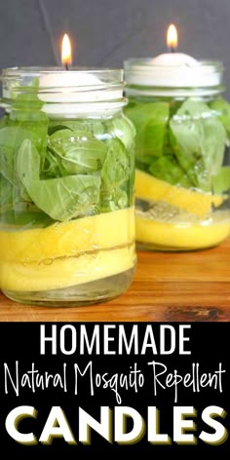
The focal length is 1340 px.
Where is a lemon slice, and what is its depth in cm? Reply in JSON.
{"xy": [174, 194], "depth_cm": 106.1}
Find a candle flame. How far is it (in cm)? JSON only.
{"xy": [66, 51], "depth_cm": 98.9}
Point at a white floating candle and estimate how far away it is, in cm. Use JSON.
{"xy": [172, 69], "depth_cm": 106.0}
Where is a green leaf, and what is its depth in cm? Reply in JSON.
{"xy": [198, 142], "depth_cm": 105.1}
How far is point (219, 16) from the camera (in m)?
1.206
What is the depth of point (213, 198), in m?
1.078
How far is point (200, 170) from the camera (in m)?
1.060
